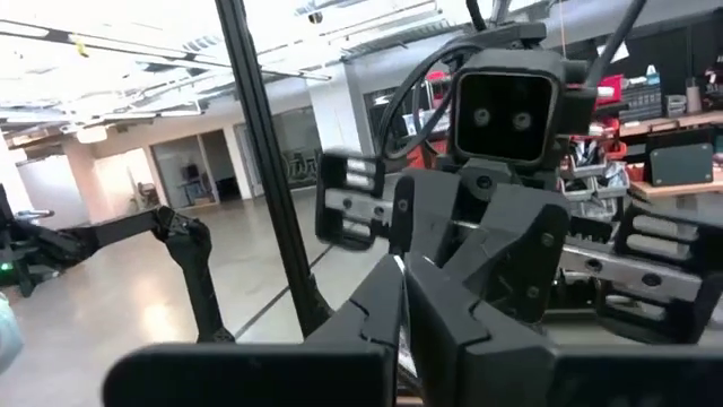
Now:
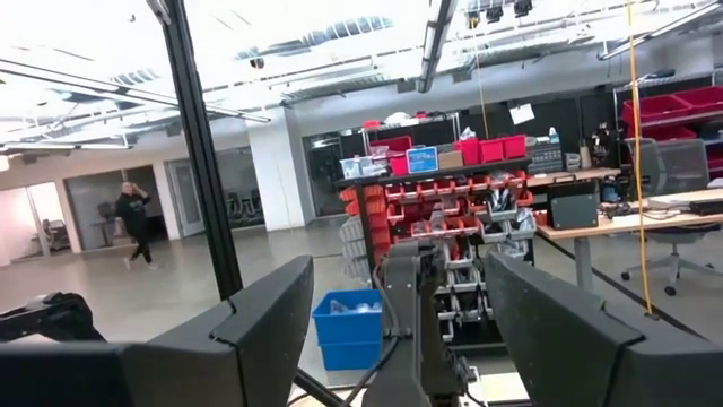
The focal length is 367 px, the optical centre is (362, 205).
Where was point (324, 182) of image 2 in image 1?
[387, 139]
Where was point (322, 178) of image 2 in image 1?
[384, 135]
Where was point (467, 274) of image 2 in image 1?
hidden
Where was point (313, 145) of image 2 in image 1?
[374, 102]
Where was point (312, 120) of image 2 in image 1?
[373, 75]
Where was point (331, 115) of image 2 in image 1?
[393, 69]
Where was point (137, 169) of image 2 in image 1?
[210, 133]
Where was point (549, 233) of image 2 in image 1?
[646, 190]
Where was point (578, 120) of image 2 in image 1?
[687, 54]
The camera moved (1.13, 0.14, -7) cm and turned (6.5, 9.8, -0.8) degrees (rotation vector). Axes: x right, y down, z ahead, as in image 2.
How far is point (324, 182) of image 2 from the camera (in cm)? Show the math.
Match in image 1: (387, 139)
Lens distortion: small
Corrected for the turn = (387, 139) rotated by (-6.5, -9.8, 0.8) degrees = (325, 181)
Disparity in x = 325 - 324 = 1 px, too small to triangulate
Estimated depth ≈ 588.9 cm
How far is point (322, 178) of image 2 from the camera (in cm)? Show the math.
Match in image 1: (384, 135)
Lens distortion: small
Corrected for the turn = (384, 135) rotated by (-6.5, -9.8, 0.8) degrees = (322, 177)
Disparity in y = 177 - 178 = -1 px, too small to triangulate
Estimated depth ≈ 588.2 cm
